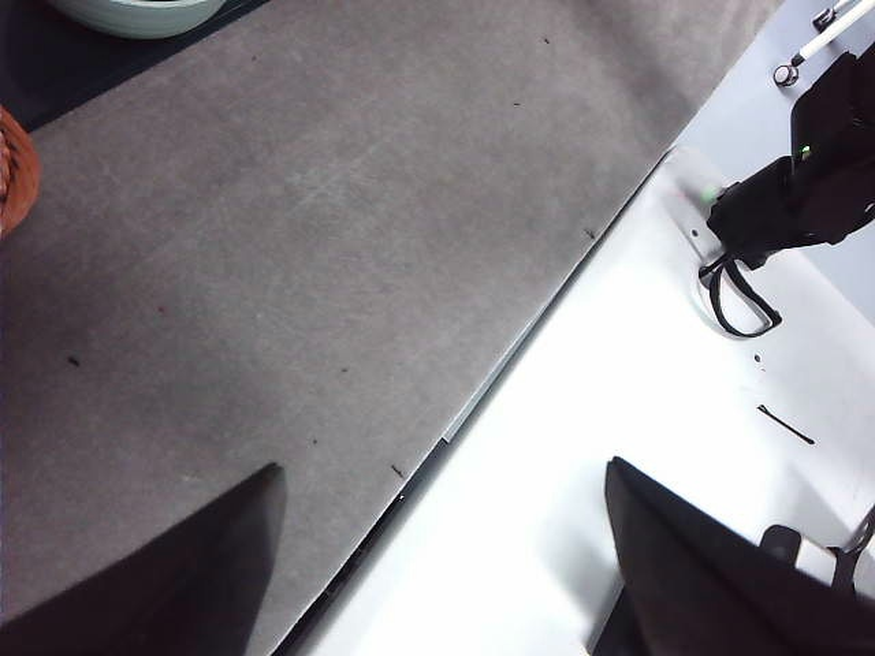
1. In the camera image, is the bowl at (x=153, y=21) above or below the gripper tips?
above
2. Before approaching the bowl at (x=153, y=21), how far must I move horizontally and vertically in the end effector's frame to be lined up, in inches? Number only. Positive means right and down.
-5.6, -4.1
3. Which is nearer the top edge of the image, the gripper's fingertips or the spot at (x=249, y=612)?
the gripper's fingertips
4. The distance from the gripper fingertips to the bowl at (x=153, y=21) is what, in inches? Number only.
11.4
